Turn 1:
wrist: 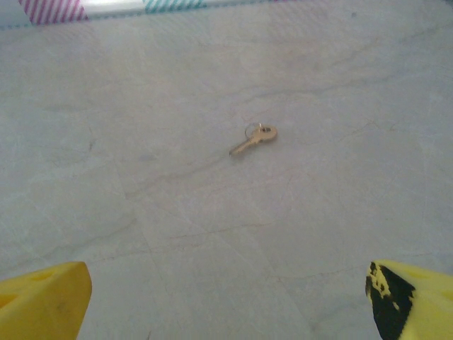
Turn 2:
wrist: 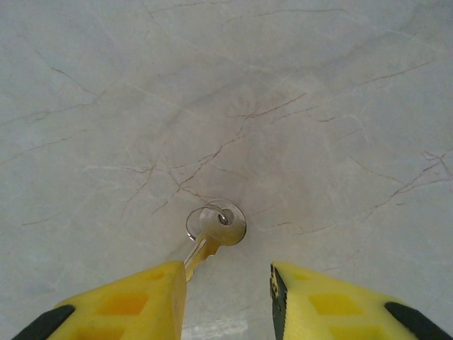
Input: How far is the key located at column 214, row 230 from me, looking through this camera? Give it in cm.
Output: 11.3
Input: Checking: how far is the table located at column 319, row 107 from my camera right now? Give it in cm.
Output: 10.2
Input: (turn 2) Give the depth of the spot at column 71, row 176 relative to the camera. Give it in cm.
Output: 11.5
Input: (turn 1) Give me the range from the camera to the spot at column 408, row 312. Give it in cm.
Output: 7.3
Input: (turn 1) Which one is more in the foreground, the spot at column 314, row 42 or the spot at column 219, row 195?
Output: spot at column 219, row 195
